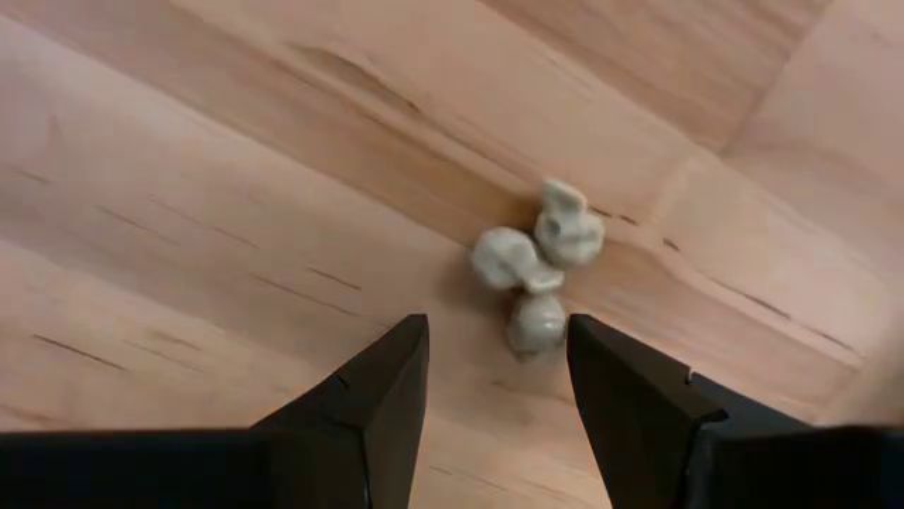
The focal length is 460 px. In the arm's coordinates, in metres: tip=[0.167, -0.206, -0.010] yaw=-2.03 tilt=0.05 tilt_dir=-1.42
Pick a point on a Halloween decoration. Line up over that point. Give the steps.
Halloween decoration: at (531, 269)
Spot straight below the gripper: (505, 331)
Offset right in the picture ≈ 0.005 m
Offset up in the picture ≈ 0.017 m
Picture right, in the arm's axes = (cos(yaw), sin(yaw)) = (cos(-2.03), sin(-2.03)) = (-0.443, -0.896)
Picture up, in the arm's axes = (-sin(yaw), cos(yaw)) = (0.896, -0.443)
Move = offset right × picture right + offset up × picture up = 0.005 × (-0.443, -0.896) + 0.017 × (0.896, -0.443) = (0.013, -0.012) m
New position = tip + move = (0.167, -0.206) + (0.013, -0.012) = (0.180, -0.218) m
Distance to move = √(0.013² + (-0.012)²) = 0.018 m
Lined up already (within 0.02 m)? 0.018 < 0.02, so yes
